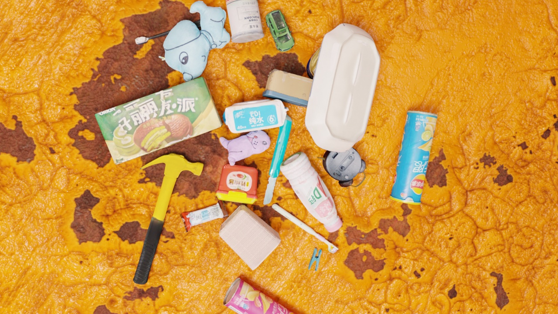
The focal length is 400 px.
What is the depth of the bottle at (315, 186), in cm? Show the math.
Opposite edges: (289, 156), (336, 230)
True size parallel to the image plane ≈ 20.0 cm
Apparent size = √((336 - 289)² + (230 - 156)²) = 88 px
Depth = focal length × true size / apparent size = 400 × 20.0 / 88 = 90.9 cm
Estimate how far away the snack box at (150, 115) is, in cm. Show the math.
Opposite edges: (104, 139), (212, 99)
True size parallel to the image plane ≈ 24.7 cm
Apparent size = √((212 - 104)² + (139 - 99)²) = 115 px
Depth = focal length × true size / apparent size = 400 × 24.7 / 115 = 85.9 cm
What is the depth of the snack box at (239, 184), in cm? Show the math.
Opposite edges: (217, 187), (257, 186)
True size parallel to the image plane ≈ 8.7 cm
Apparent size = √((257 - 217)² + (187 - 186)²) = 40 px
Depth = focal length × true size / apparent size = 400 × 8.7 / 40 = 87.0 cm
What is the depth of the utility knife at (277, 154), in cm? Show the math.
Opposite edges: (288, 116), (266, 204)
True size parallel to the image plane ≈ 20.9 cm
Apparent size = √((288 - 266)² + (204 - 116)²) = 91 px
Depth = focal length × true size / apparent size = 400 × 20.9 / 91 = 91.9 cm
